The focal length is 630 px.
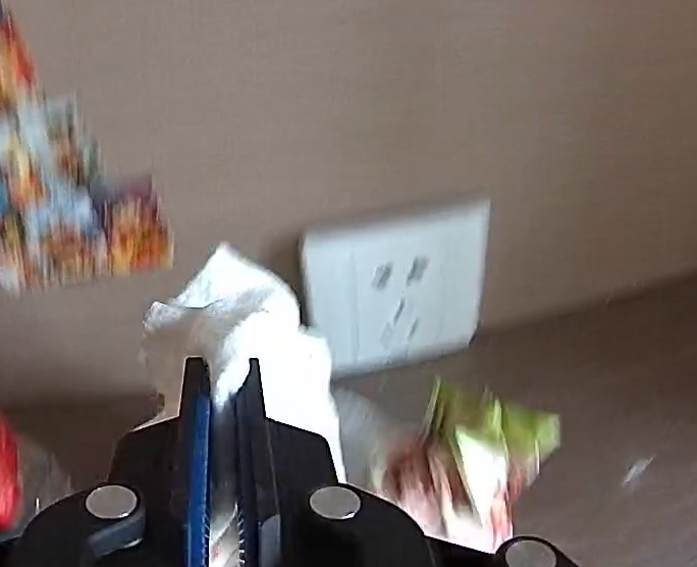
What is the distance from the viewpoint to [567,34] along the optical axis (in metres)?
0.244

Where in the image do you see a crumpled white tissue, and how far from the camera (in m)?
[240,325], 0.132 m

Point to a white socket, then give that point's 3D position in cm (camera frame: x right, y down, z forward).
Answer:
[398,279], at (2.4, -0.2, 29.8)

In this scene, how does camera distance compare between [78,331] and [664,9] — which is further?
[78,331]

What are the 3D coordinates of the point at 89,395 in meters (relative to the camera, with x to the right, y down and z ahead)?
(-0.141, 0.064, 0.322)

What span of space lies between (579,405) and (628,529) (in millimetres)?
73

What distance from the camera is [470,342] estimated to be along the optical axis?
1.108ft

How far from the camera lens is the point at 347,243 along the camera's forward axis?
0.279 metres

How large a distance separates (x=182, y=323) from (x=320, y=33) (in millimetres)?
139

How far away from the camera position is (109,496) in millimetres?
74

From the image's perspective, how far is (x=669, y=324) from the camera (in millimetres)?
331

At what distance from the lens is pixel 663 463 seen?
0.871 ft

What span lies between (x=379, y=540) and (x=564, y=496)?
22.1cm

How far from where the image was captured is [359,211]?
280 millimetres

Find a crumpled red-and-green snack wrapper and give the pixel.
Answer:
(470,458)

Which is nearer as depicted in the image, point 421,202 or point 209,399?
point 209,399

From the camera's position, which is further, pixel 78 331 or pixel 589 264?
pixel 589 264

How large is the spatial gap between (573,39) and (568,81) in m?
0.019

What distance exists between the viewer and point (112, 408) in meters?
0.315

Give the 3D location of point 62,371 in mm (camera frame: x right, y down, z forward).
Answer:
(-152, 50, 312)
